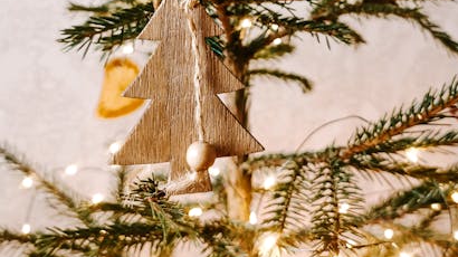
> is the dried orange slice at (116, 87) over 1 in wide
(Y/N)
Y
